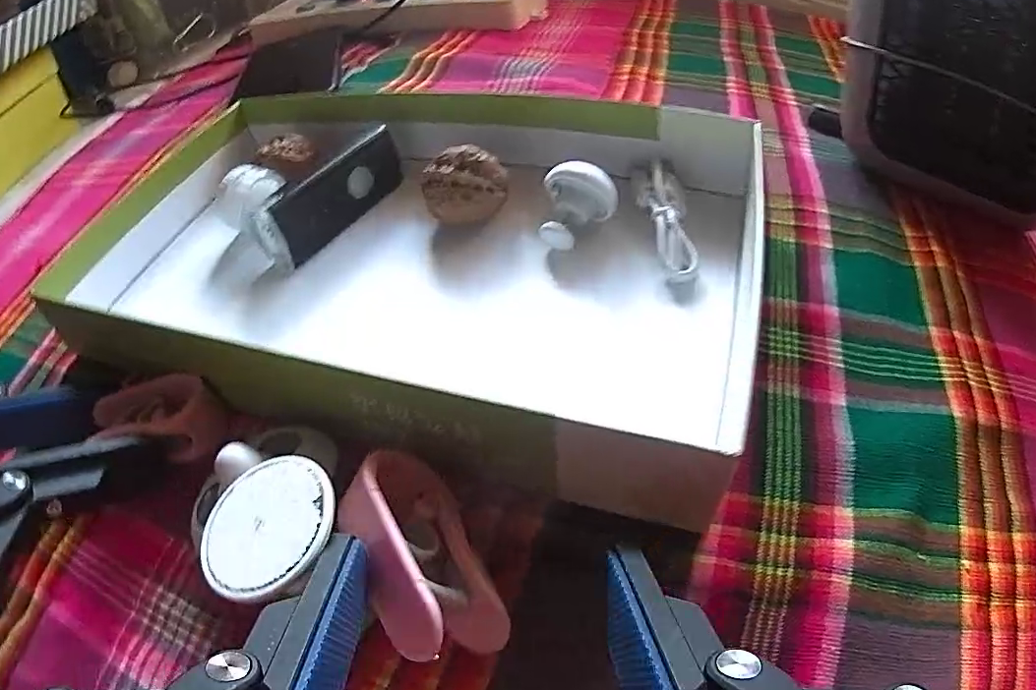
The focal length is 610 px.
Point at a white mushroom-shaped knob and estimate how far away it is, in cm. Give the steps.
Position in the image: (580, 192)
Opposite edges: (552, 203), (616, 210)
Apparent size = √((616 - 552)² + (210 - 203)²) = 64 px
True size ≈ 2.2 cm
Depth = focal length × true size / apparent size = 610 × 2.2 / 64 = 21.0 cm
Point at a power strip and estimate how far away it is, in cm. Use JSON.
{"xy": [493, 1], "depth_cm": 36.3}
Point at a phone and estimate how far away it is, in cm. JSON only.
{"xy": [308, 63], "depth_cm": 36.0}
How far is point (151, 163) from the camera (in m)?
0.32
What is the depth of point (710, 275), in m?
0.19
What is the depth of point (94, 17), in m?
0.44
